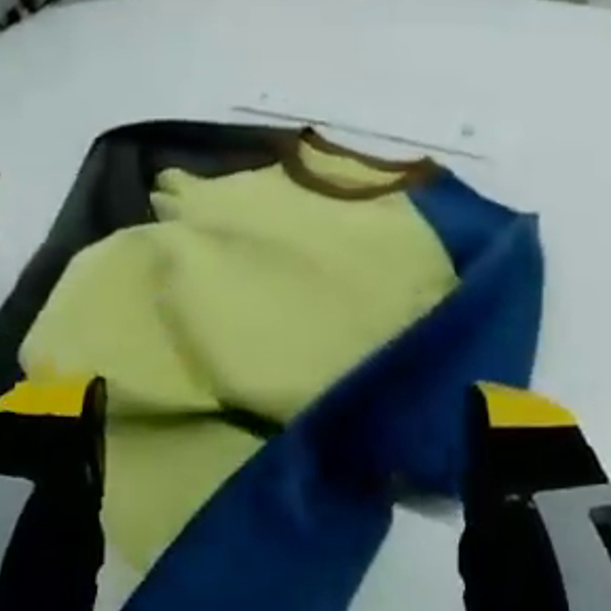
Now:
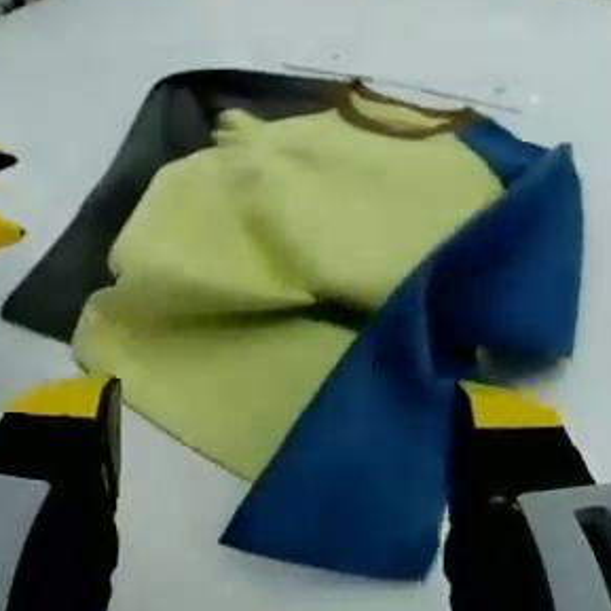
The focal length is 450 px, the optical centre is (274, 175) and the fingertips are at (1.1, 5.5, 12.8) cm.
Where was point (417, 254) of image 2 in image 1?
[339, 362]
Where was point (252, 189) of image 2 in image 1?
[165, 279]
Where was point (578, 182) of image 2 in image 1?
[541, 267]
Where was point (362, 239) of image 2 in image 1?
[279, 339]
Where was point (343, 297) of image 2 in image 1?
[250, 406]
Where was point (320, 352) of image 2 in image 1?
[223, 458]
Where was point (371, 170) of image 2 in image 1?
[309, 243]
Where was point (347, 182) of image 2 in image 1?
[281, 260]
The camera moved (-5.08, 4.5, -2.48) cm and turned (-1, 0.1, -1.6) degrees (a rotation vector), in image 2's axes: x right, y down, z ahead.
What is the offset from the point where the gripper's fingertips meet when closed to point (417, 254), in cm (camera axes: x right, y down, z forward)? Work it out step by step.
Match in image 1: (339, 362)
Lens distortion: noticeable, but triangulation still works here
Corrected for the turn = (339, 362) rotated by (1, -0.1, 1.6) degrees = (333, 355)
Shift in y = 355 − 254 = 101 px
Pixels from centre = 355 − 175 = 180 px
Depth = (focal length × move down − pixels from centre × move ahead) / shift = (450 × 4.5 − 180 × (-2.48)) / 101 = (2025 − (-446.4)) / 101 = 2471.4 / 101 = 24.5 cm
Right of the camera ≈ 8.2 cm
Down from the camera ≈ 4.5 cm
From the fingertips = (right, down, depth) − fingertips = (8.2, 4.5, 24.5) − (1.1, 5.5, 12.8) = (7.1, -1.0, 11.7) cm
Between the fingers? no
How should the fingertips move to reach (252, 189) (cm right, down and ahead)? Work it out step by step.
Match in image 1: (165, 279)
Lens distortion: small
Corrected for the turn = (165, 279) rotated by (1, -0.1, 1.6) degrees = (162, 268)
Shift in x = 162 − 252 = -90 px
Pixels from centre = 162 − 274 = -112 px
Depth = (focal length × move right − pixels from centre × move ahead) / shift = (450 × (-5.08) − (-112) × (-2.48)) / (-90) = (-2286 − 277.76) / (-90) = -2563.76 / (-90) = 28.5 cm
Right of the camera = (x − centre x) × depth / focal length = (252 − 274) × 28.5 / 450 = -1.4 cm
Down from the camera = (y − centre y) × depth / focal length = (189 − 175) × 28.5 / 450 = 0.9 cm
From the fingertips = (right, down, depth) − fingertips = (-1.4, 0.9, 28.5) − (1.1, 5.5, 12.8) = (-2.5, -4.6, 15.7) cm
Between the fingers? no
